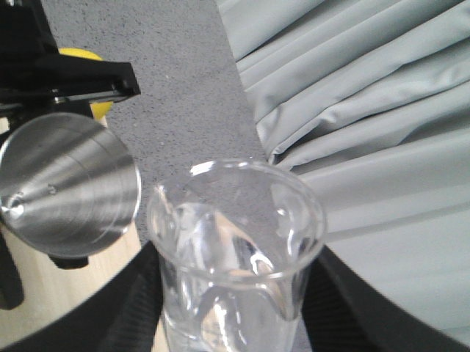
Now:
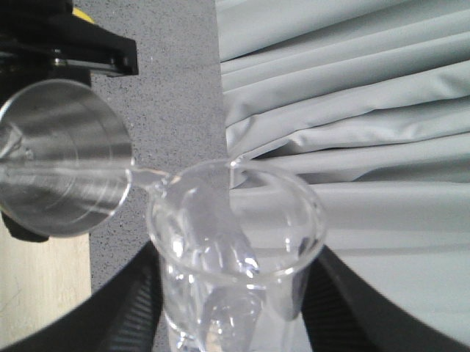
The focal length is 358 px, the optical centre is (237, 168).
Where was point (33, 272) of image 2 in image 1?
hidden
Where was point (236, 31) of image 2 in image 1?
[243, 27]
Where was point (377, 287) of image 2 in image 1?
[453, 249]
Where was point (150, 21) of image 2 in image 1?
[157, 42]
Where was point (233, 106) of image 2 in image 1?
[258, 101]
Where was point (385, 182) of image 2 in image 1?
[434, 137]
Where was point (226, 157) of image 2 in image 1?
[263, 152]
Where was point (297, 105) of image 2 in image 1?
[321, 82]
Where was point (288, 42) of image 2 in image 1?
[297, 23]
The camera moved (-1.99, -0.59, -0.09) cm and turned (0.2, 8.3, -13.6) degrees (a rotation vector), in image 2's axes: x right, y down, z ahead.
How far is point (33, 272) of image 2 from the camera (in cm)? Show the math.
Match in image 1: hidden, so can't triangulate
Depth by eye ≈ 28.1 cm
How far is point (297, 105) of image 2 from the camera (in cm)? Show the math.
Match in image 1: (321, 82)
Lens distortion: small
Without the rotation = (321, 82) rotated by (-0.2, -8.3, 13.6) degrees = (285, 101)
Parallax in x = 285 - 297 = -12 px
Pixels from centre = 285 - 237 = 48 px
Depth = (focal length × move right - pixels from centre × move ahead) / parallax = (358 × (-1.99) - 48 × (-0.09)) / (-12) = (-712.42 - (-4.32)) / (-12) = -708.1 / (-12) = 59.0 cm
